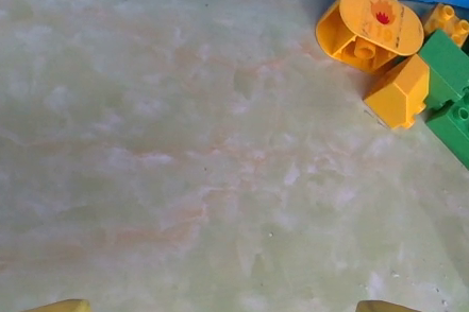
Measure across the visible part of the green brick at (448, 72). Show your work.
True size ~ 4.7 cm
Edge pixels: (443, 32), (452, 100)
Apparent size = sqrt((452 - 443)**2 + (100 - 32)**2) = 69 px
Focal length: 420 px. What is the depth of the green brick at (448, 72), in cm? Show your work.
Depth = focal length * true size / apparent size = 420 * 4.7 / 69 = 28.6 cm
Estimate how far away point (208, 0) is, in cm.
27.0
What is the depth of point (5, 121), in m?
0.218
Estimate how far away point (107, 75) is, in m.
0.240
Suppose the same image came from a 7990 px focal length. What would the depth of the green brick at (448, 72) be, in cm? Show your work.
Depth = focal length * true size / apparent size = 7990 * 4.7 / 69 = 544.2 cm
